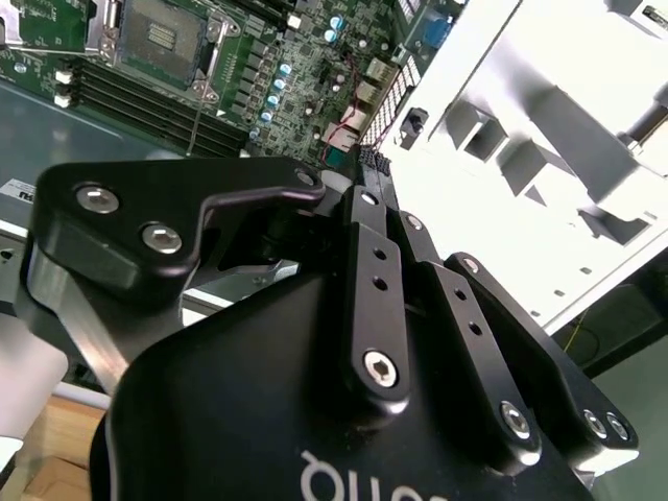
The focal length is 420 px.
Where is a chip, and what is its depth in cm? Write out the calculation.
Location: (163, 36)
Opposite edges: (122, 27), (199, 55)
Size in the image = √((199 − 122)² + (55 − 27)²) = 82 px
Actual size ≈ 5.8 cm
Distance from the camera = focal length × actual size / size in the image = 420 × 5.8 / 82 = 29.7 cm
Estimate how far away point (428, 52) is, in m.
0.20
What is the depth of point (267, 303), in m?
0.08
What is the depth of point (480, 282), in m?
0.12
